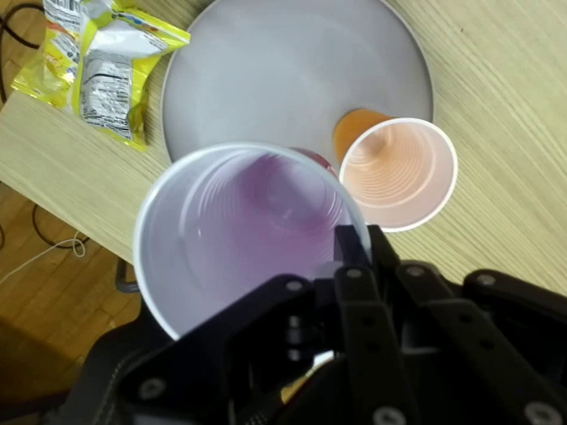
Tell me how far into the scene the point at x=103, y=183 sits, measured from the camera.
18.0 inches
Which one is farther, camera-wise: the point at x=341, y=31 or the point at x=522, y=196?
The point at x=522, y=196
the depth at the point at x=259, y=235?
9.2 inches
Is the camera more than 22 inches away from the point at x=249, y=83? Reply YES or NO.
NO
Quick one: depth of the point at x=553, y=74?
16.7 inches
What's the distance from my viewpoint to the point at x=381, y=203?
15.0 inches
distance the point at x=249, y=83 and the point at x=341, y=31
3.8 inches
